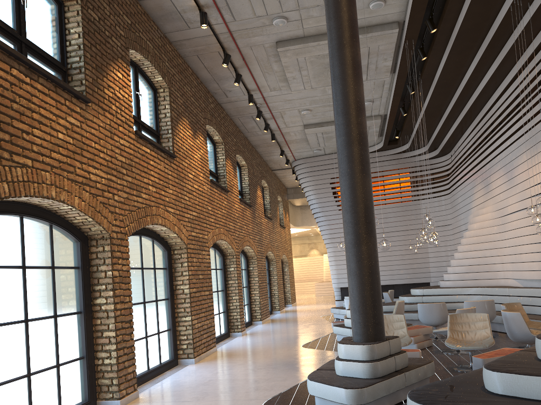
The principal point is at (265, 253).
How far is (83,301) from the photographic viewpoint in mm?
5896

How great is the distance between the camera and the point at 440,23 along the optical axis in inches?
341

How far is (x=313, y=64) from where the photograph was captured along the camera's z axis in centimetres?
1000

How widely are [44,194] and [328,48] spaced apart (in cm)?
365

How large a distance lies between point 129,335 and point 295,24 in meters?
6.27

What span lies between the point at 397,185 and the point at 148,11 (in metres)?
13.3

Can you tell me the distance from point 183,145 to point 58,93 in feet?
13.3

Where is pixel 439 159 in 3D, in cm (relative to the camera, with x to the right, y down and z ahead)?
(634, -339, 1691)

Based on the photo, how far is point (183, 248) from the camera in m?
8.87

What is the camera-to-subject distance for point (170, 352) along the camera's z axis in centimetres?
861

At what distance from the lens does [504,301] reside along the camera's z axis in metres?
10.2

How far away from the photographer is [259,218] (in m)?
16.4

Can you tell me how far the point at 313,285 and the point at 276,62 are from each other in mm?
27305

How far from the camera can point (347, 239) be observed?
540cm

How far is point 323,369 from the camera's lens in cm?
570

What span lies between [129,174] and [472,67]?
7.67 metres

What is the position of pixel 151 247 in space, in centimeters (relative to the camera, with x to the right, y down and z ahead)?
(-199, -10, 817)

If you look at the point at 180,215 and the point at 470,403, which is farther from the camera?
the point at 180,215

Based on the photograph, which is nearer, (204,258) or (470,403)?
(470,403)

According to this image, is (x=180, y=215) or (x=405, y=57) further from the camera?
(x=405, y=57)

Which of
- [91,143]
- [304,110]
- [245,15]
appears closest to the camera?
[91,143]

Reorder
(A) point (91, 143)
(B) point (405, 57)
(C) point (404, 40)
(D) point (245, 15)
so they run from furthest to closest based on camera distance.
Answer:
(B) point (405, 57) → (C) point (404, 40) → (D) point (245, 15) → (A) point (91, 143)

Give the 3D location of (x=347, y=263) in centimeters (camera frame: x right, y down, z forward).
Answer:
(96, 13, 543)
